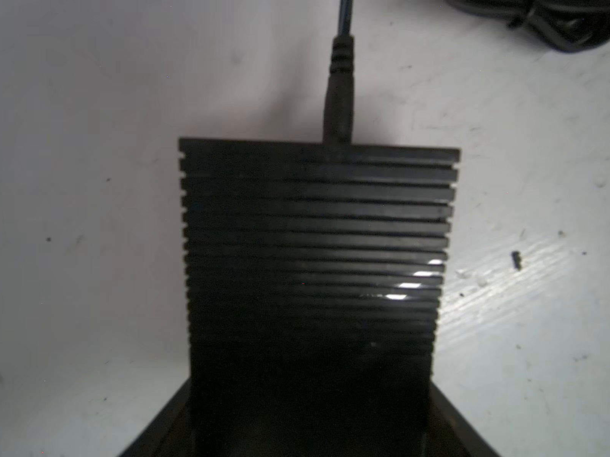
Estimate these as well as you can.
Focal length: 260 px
Q: Relative to the camera, is pixel (16, 344) farther off than pixel (498, 294)?
A: yes
Q: I want to know how far pixel (2, 250) is from the camera. In mm, please.
A: 126 millimetres
Q: Camera distance of pixel (476, 89)? In mm, please.
A: 88 millimetres
Q: I want to know how far pixel (4, 109) is from the camera. In mm, please.
A: 115 millimetres
